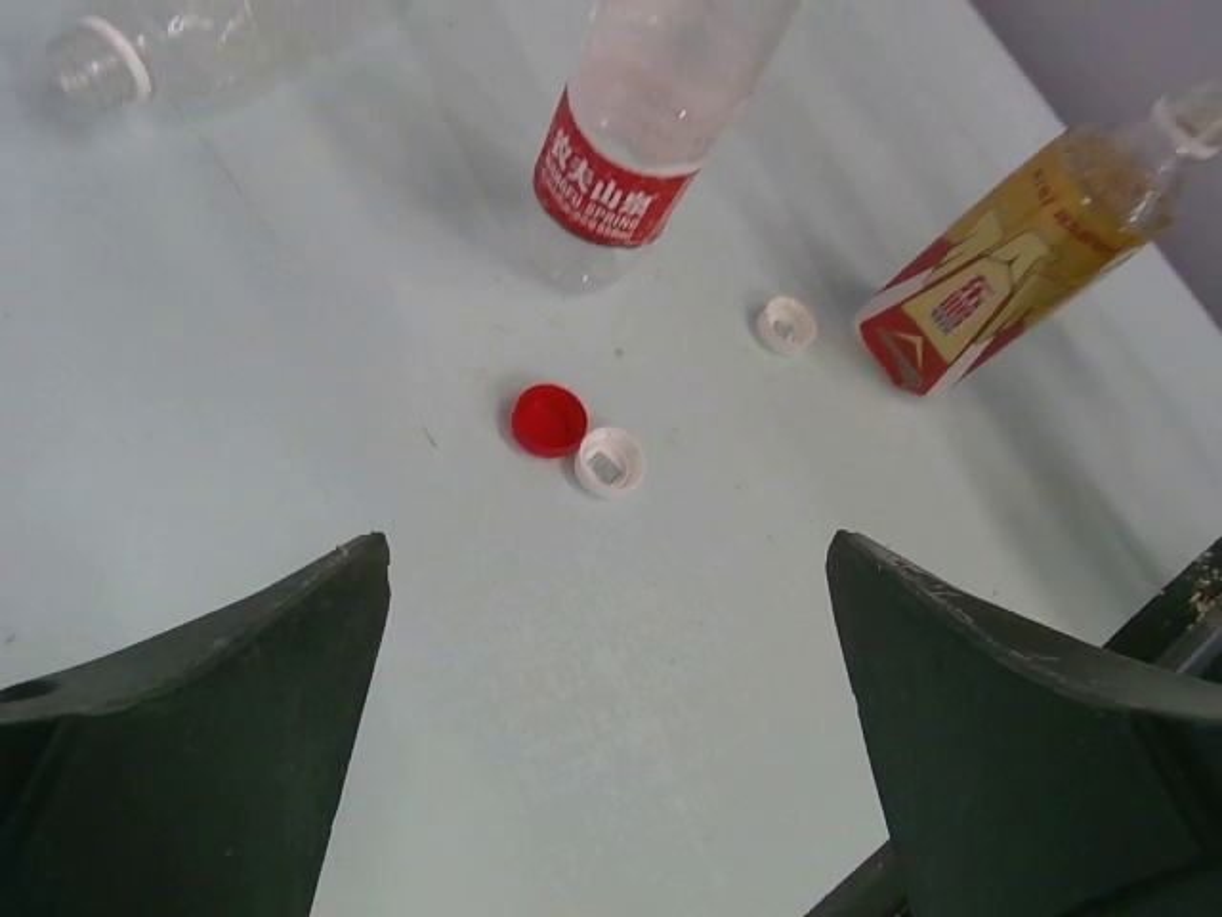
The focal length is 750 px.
In standard pixel coordinates, does the labelled bottle seen at column 1083, row 205 have a larger x-coordinate than the red cap seen at column 548, row 415?
yes
If the image is cropped to the columns between its right edge and the white cap seen at column 608, row 457's center, is the labelled bottle seen at column 1083, row 205's center inside the crop?
yes
